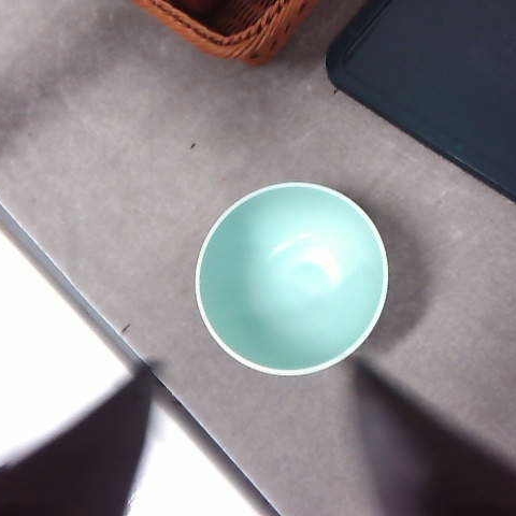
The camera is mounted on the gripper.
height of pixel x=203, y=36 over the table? about 0.063 m
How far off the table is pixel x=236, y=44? about 0.062 m
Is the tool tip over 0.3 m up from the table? no
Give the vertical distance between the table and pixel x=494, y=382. about 0.000 m
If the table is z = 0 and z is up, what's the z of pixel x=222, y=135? about 0.000 m
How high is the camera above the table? about 0.338 m
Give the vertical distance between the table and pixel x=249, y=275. about 0.018 m
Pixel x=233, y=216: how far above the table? about 0.058 m
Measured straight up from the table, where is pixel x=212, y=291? about 0.050 m
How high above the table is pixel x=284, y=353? about 0.043 m
